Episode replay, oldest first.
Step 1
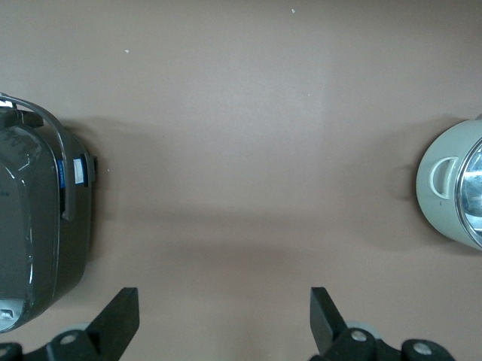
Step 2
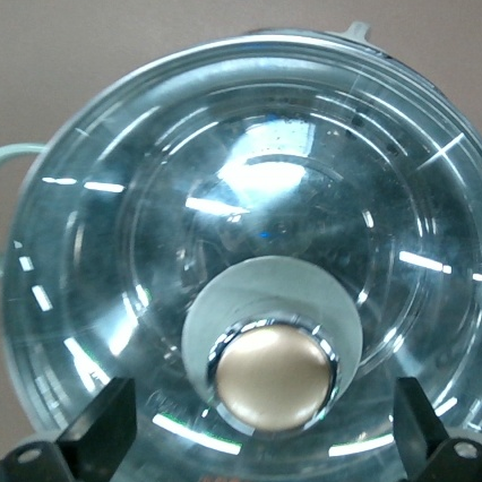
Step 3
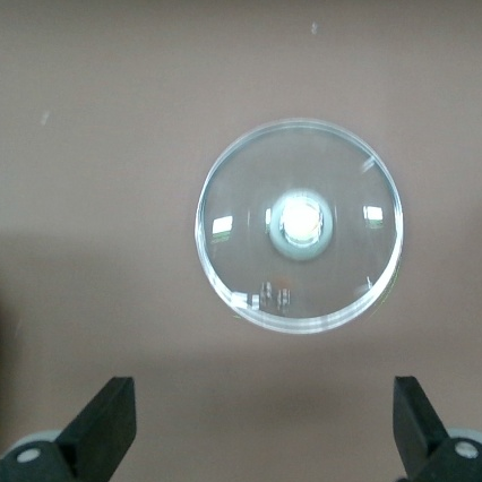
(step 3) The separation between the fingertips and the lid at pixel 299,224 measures 0.338 m.
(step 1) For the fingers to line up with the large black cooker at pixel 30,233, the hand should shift 0.311 m to the left.
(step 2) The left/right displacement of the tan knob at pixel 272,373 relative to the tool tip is 0.004 m to the right.
